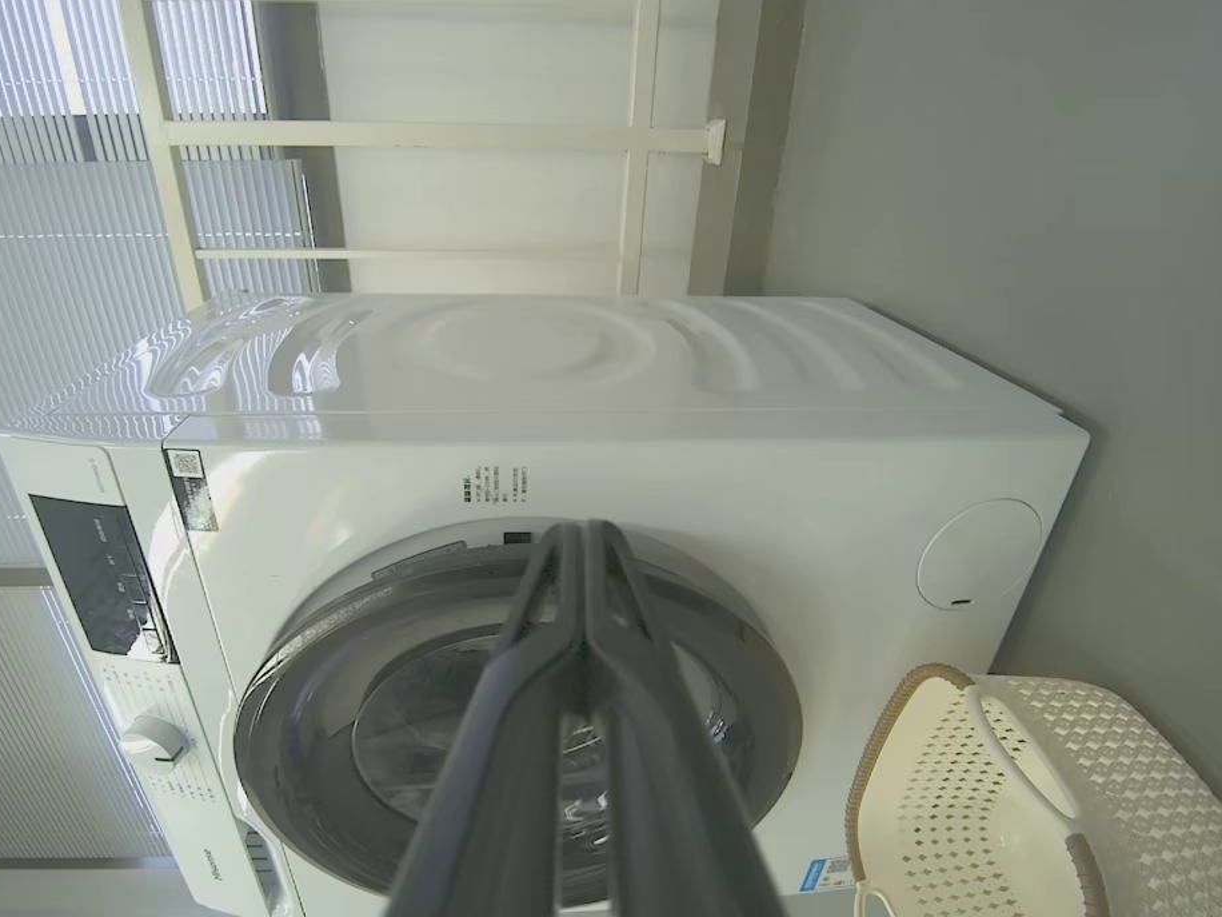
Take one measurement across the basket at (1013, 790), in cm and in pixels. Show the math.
Real size ~ 26.3 cm
Edge pixels: (853, 790), (1209, 790)
Apparent size = 1209 - 853 = 356 px
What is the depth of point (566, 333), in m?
0.59
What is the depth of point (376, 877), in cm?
55.7
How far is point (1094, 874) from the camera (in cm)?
33.4
